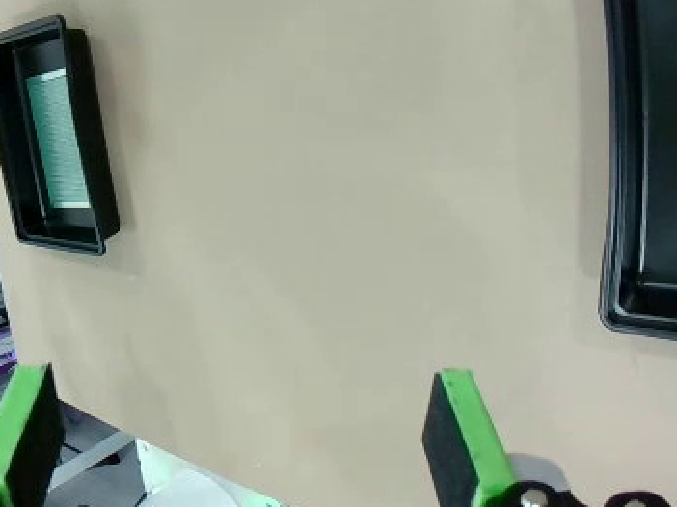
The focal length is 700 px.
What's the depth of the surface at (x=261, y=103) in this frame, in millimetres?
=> Around 416 millimetres.
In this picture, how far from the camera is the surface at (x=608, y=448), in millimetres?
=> Somewhere near 355 millimetres.
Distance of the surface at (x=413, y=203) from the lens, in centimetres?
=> Roughly 38.0 centimetres from the viewpoint.
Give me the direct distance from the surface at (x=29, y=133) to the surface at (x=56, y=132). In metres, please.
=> They're about 0.043 metres apart.
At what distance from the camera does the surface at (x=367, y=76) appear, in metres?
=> The surface at (x=367, y=76) sits about 0.371 metres away.
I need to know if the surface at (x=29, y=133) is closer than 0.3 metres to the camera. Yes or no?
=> no
